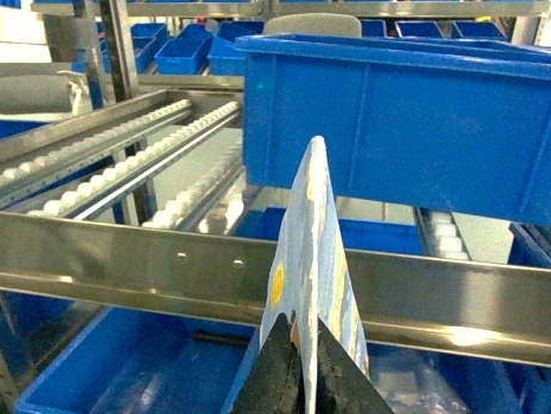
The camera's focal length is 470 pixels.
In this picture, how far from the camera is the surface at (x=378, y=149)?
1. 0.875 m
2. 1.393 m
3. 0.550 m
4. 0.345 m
3.

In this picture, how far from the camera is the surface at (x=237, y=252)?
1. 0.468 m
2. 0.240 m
1.

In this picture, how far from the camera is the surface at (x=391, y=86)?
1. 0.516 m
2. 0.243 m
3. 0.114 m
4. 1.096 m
1.

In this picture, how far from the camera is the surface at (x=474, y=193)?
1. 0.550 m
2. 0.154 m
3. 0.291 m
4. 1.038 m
1.

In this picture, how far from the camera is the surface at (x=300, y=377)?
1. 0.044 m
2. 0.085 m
2.

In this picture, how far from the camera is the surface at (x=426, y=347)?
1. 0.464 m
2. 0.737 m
1.

